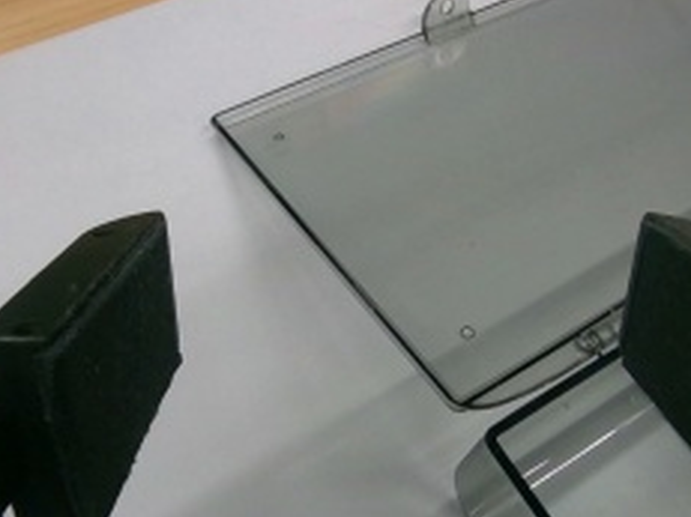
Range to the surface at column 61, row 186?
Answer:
194 mm
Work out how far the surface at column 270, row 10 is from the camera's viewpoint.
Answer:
234 mm
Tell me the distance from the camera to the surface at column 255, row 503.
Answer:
152 mm
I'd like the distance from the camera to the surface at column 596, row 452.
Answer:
160 mm
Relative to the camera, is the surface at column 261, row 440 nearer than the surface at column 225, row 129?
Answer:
yes
